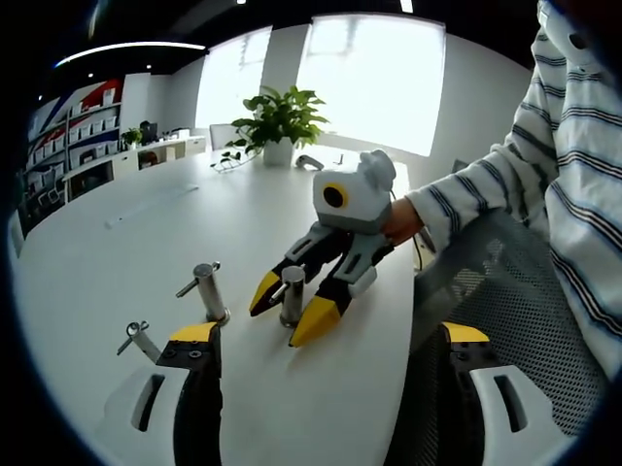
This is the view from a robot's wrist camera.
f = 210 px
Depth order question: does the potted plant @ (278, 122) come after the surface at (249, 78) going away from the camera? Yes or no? No.
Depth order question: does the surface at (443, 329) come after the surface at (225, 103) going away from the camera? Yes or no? No.
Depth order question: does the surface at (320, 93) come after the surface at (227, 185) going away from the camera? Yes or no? Yes.
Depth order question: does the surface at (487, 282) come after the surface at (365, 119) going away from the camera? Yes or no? No.
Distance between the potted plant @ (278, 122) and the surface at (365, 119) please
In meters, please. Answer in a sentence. That's roughly 1.8 m.
